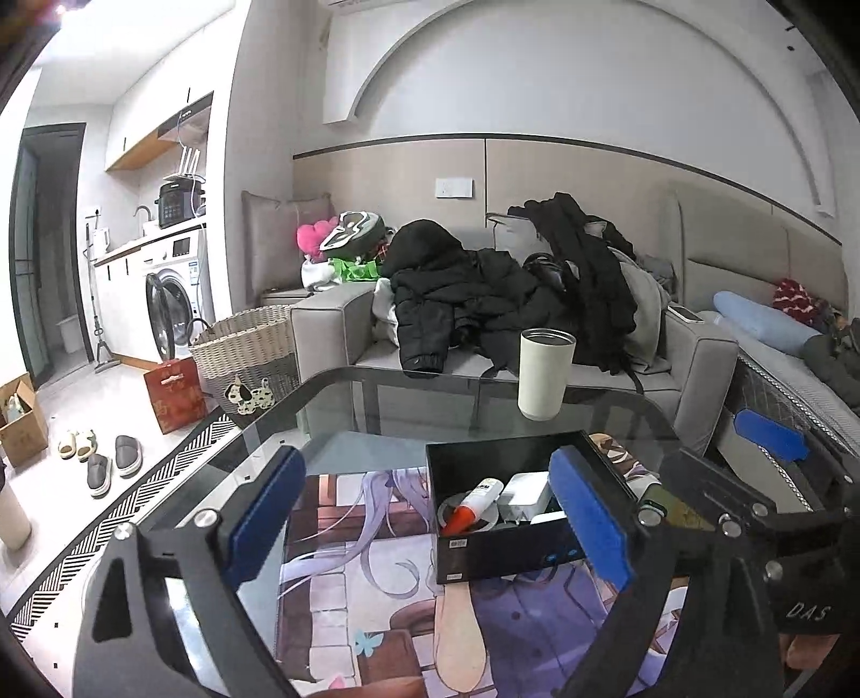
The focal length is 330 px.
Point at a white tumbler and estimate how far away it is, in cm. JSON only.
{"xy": [544, 350], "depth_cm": 43.3}
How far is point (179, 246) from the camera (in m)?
1.154
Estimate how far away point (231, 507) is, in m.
0.070
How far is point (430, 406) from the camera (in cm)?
56.2
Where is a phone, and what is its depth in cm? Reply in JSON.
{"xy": [688, 316], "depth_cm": 80.9}
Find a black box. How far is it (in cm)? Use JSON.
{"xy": [458, 466], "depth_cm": 33.1}
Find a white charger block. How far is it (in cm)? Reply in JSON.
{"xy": [527, 495], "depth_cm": 28.9}
